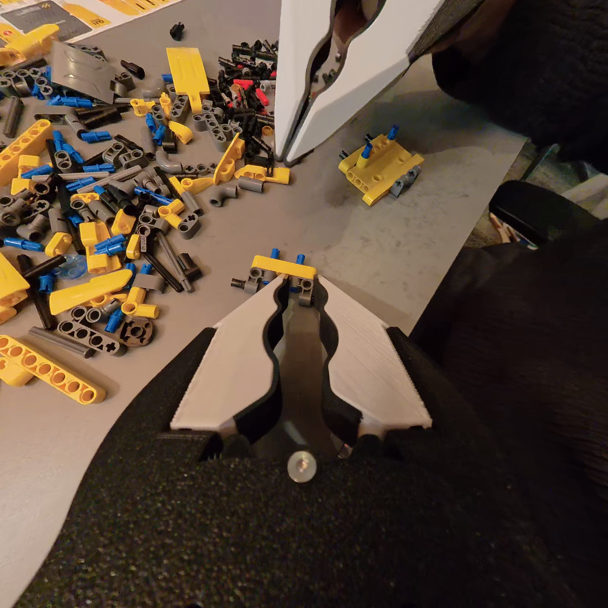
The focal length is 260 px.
Input: More than 10 cm between the camera and the grey table located at [329, 230]?
Output: Yes
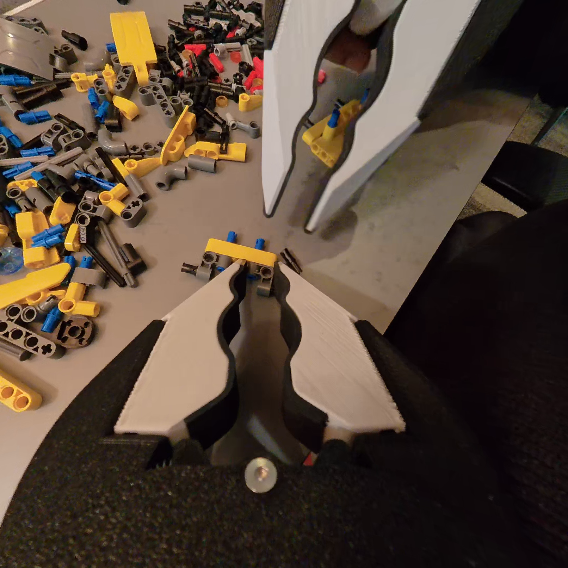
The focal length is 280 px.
Input: More than 10 cm between the camera and the grey table located at [203, 212]?
Output: Yes
